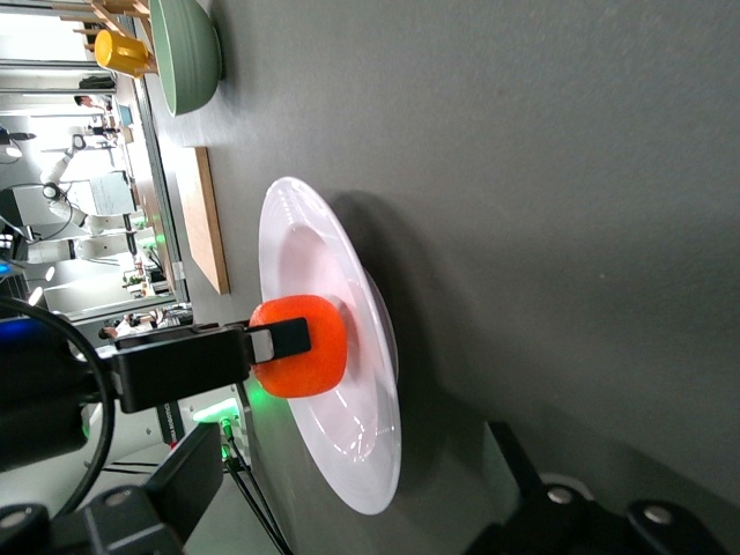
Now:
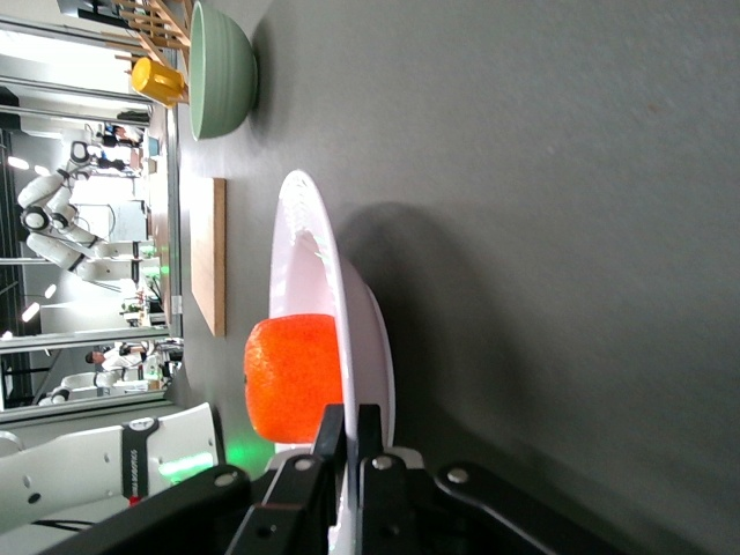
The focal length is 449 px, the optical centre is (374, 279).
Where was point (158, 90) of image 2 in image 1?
[124, 62]
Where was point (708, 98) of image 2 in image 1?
[527, 87]
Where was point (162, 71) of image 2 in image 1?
[124, 42]
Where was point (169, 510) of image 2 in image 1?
on the gripper
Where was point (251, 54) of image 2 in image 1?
[211, 27]
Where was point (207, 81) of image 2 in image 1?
[175, 62]
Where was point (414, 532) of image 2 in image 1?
on the gripper
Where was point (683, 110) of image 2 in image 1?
[516, 94]
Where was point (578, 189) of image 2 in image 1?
[466, 150]
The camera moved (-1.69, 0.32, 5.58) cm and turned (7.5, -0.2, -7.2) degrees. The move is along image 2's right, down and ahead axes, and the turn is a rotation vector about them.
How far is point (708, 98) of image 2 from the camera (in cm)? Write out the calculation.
Match in image 1: (527, 87)
Lens distortion: small
Corrected for the turn = (527, 87) rotated by (-7.5, 0.2, 7.2) degrees = (541, 172)
Shift in x = 541 − 708 = -167 px
Pixels from centre = 541 − 374 = 167 px
Depth = (focal length × move right − pixels from centre × move ahead) ÷ shift = (449 × (-1.69) − 167 × 5.58) ÷ (-167) = (-758.81 − 931.86) ÷ (-167) = -1690.67 ÷ (-167) = 10.1 cm
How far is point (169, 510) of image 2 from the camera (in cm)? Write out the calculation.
Match in image 1: it moves with the camera, so can't triangulate
Depth ≈ 9.8 cm
